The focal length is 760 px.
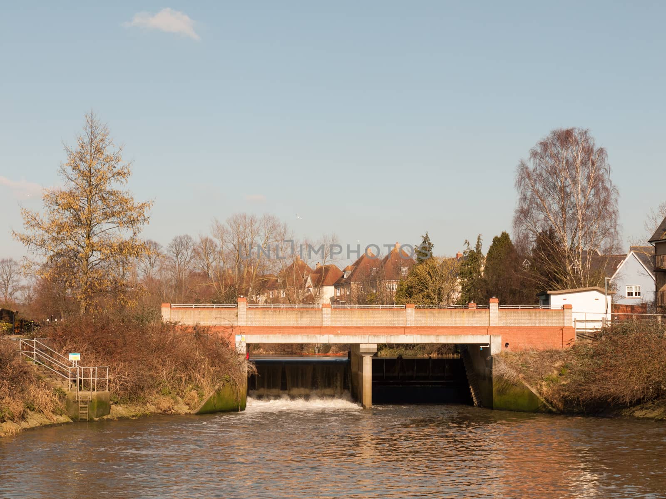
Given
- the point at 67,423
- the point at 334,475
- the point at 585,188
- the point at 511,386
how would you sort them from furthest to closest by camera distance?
1. the point at 585,188
2. the point at 511,386
3. the point at 67,423
4. the point at 334,475

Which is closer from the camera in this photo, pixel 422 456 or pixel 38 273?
pixel 422 456

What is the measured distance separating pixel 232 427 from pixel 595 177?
98.0 feet

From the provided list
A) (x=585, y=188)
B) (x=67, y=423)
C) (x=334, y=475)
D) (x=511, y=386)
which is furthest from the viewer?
(x=585, y=188)

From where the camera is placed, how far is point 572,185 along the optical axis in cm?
4978

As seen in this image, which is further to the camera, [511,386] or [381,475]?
[511,386]

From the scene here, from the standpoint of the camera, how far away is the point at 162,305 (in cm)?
4328

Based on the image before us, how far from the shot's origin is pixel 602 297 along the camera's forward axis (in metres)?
44.8

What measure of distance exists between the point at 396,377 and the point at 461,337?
8999mm

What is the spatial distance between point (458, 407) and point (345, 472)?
19944 mm

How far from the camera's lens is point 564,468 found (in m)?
24.4

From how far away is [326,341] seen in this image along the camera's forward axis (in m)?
42.4

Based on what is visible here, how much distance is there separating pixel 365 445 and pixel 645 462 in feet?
32.5

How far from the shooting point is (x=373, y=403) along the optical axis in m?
45.5

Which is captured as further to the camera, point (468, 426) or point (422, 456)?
point (468, 426)

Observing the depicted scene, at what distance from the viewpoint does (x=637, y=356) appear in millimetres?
35594

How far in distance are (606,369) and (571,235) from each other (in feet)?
49.5

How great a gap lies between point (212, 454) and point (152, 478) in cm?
407

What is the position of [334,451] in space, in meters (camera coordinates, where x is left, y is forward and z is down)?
(-0.07, 27.41, 7.28)

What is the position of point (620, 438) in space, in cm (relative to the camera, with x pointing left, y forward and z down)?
(-1119, 2962, 738)

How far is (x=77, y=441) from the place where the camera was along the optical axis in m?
27.7

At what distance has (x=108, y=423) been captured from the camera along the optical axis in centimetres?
3259

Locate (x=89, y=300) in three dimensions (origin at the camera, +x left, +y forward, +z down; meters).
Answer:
(13.80, 43.16, 2.89)
